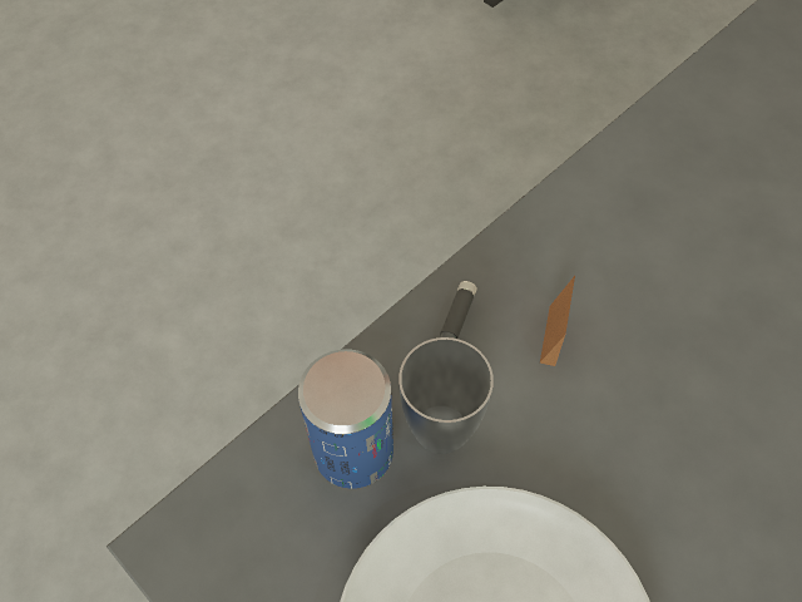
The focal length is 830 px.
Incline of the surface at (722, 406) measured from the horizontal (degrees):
0
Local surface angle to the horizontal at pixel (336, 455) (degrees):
90
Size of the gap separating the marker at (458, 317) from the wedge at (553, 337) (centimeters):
6.9
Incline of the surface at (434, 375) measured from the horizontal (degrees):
82
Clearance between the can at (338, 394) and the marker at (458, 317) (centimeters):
6.3
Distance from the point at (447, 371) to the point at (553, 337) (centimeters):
10.4
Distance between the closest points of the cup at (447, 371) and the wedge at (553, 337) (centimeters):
8.2
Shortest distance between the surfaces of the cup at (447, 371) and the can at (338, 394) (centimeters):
0.8
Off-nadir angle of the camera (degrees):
32
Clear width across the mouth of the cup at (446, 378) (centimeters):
6.7
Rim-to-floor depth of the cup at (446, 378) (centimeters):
9.3
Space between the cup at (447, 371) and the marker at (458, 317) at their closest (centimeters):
2.3
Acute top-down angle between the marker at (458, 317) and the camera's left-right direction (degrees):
69
